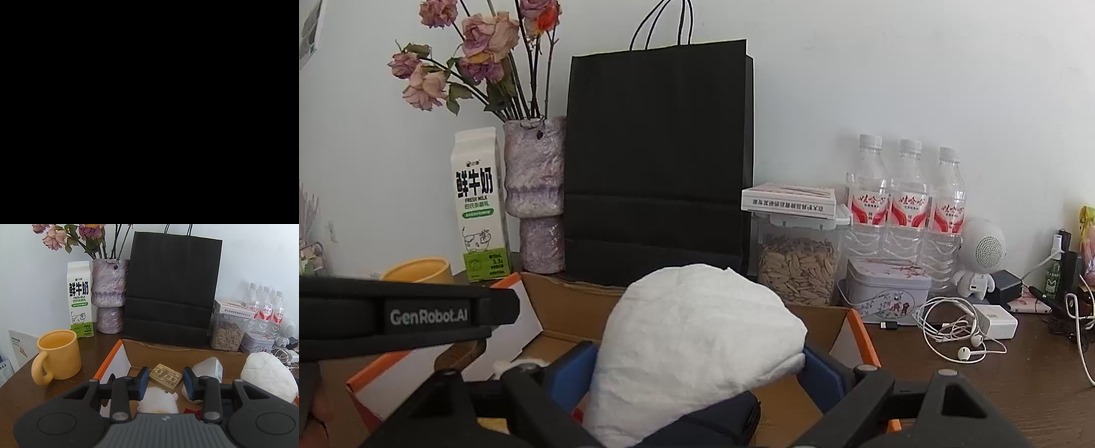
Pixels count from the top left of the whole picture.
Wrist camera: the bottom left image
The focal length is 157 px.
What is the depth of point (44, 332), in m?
0.641
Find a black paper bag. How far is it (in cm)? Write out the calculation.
Position in the image: (172, 288)
Edge pixels: (126, 283), (215, 294)
Apparent size = sqrt((215 - 126)^2 + (294 - 283)^2) = 90 px
True size: about 25.1 cm
Distance from the camera = focal length * true size / apparent size = 157 * 25.1 / 90 = 43.8 cm
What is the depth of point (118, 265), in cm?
40.5
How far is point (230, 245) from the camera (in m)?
0.451
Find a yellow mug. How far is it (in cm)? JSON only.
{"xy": [57, 354], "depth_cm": 24.0}
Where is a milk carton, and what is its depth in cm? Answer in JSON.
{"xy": [80, 299], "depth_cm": 39.4}
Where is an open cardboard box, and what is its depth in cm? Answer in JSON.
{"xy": [184, 354], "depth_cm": 31.7}
